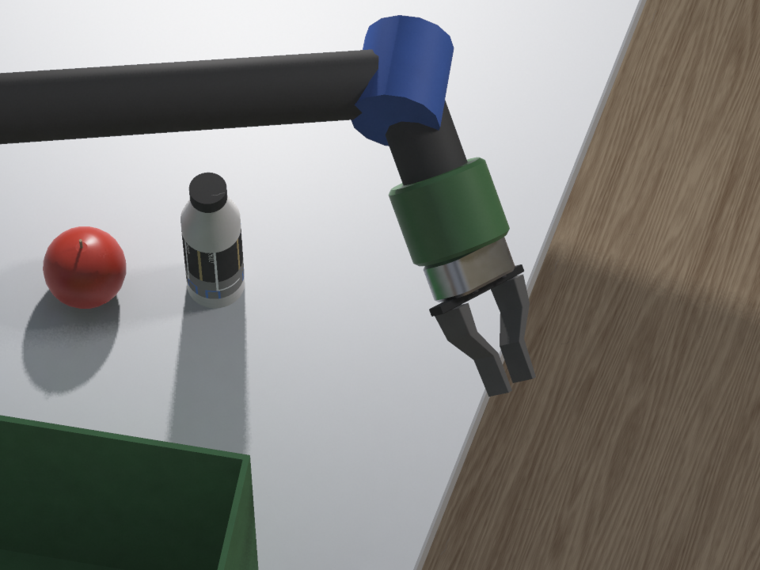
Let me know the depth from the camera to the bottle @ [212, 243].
2.35 m
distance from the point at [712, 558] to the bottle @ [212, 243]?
0.91 m
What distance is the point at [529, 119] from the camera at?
2.53 m
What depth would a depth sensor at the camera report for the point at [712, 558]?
3.05 m
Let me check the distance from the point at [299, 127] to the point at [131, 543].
0.44 m
